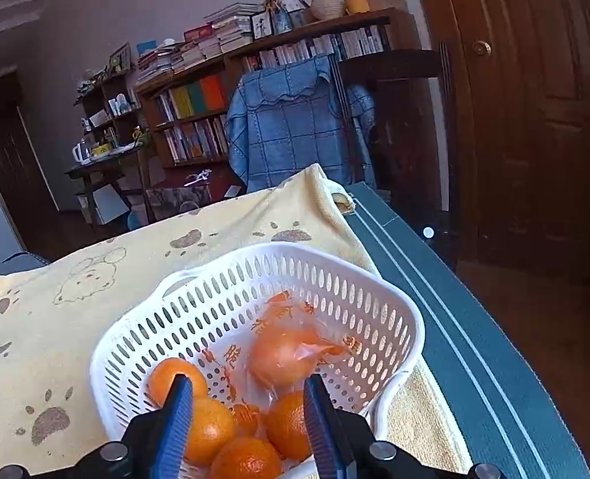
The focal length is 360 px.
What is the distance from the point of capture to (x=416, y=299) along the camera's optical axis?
29.4 cm

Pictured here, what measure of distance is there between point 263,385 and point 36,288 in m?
0.43

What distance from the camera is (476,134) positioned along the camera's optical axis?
4.137ft

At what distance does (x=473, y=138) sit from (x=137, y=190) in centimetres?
266.9

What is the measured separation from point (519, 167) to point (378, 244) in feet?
3.93

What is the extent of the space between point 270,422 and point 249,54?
5.294ft

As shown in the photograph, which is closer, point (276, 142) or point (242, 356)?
point (242, 356)

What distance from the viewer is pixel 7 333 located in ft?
1.13

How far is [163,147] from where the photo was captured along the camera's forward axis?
210.8 centimetres

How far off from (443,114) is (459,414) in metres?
1.36

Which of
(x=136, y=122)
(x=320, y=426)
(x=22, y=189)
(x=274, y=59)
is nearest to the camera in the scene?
(x=320, y=426)

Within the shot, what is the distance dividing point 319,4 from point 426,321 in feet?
4.25

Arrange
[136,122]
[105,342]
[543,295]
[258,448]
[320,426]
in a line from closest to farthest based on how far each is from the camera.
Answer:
[320,426] → [258,448] → [105,342] → [543,295] → [136,122]

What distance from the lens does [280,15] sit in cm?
129.3

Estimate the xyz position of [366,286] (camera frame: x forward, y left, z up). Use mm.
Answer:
(206, -42, -27)

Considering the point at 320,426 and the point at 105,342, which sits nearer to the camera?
the point at 320,426

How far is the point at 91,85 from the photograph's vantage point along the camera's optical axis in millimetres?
2329

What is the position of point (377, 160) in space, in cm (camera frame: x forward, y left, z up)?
(120.3, -28.9, 27.8)

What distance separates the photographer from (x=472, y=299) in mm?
280

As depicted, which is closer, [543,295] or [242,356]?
[242,356]

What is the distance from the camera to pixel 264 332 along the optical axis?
211 millimetres

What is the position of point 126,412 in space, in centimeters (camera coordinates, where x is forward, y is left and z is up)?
(16.7, 9.4, -9.6)

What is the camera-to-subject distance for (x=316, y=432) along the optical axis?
0.298ft
